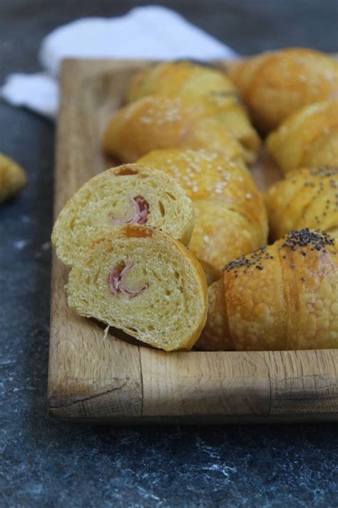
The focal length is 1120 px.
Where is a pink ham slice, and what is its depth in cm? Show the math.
Position in the image: (120, 283)
Opposite edges: (110, 273), (140, 294)
Size in the image = √((140 - 110)² + (294 - 273)²) = 37 px
Real size ≈ 1.6 cm
Depth = focal length · real size / size in the image = 1120 · 1.6 / 37 = 48.4 cm
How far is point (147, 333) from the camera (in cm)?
48.7
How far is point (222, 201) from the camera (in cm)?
58.6
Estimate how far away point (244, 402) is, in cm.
46.5
